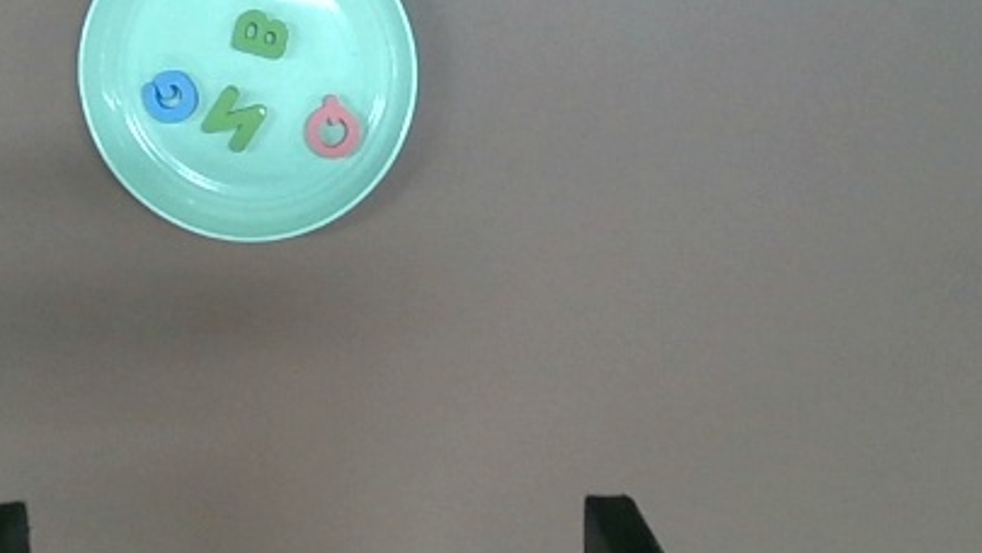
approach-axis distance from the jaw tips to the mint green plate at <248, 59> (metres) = 0.419
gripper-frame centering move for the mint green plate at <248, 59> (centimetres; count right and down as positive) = -5.8, -8.1
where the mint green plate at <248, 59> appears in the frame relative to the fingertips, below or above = above
